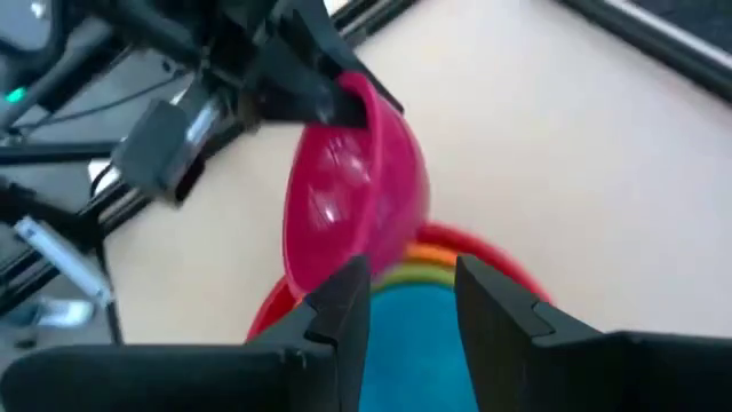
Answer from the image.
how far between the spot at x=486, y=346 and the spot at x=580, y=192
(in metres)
0.363
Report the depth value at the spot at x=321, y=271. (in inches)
9.4
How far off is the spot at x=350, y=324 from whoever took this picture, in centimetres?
7.7
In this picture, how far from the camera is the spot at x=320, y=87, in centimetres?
19.4
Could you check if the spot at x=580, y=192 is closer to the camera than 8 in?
no
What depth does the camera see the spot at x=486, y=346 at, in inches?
3.3
